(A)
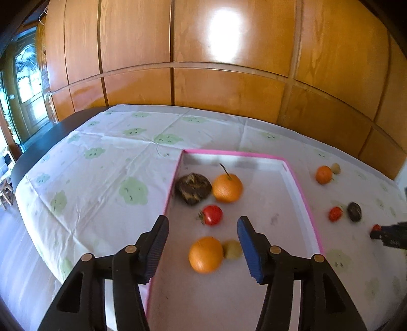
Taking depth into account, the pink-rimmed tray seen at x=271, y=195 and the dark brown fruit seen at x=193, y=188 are 4.8 inches apart.
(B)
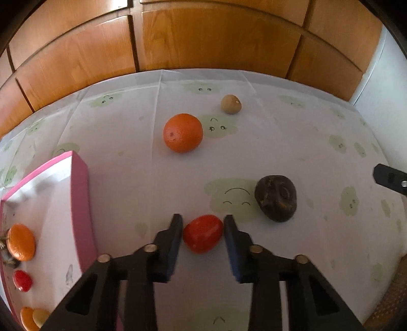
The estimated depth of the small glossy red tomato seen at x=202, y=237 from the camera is 3.9 inches.
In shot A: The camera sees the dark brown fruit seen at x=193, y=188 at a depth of 7.9 inches.
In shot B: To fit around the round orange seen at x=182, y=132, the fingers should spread 1.5 inches.
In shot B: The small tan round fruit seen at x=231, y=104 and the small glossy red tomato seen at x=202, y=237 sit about 6.4 inches from each other.
